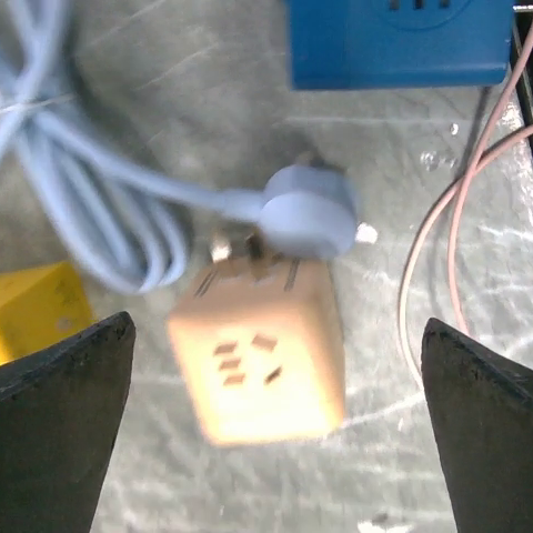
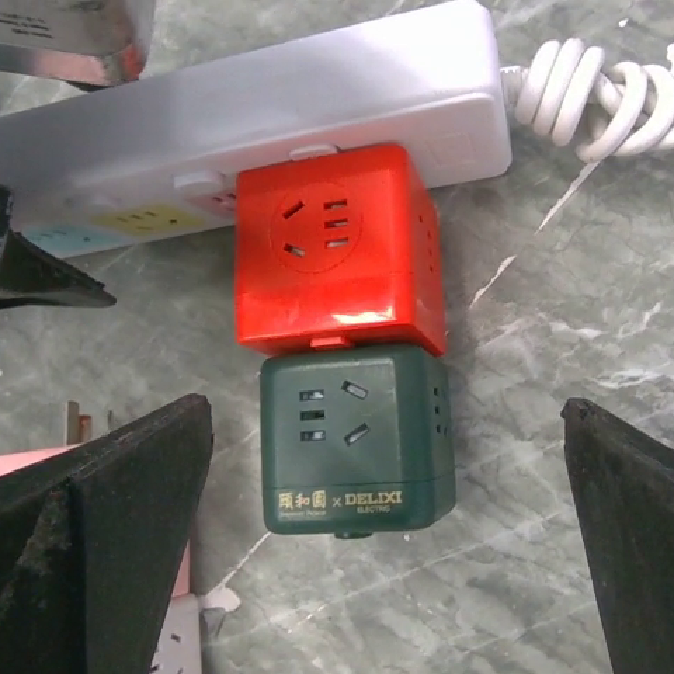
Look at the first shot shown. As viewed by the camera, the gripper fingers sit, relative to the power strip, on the left.
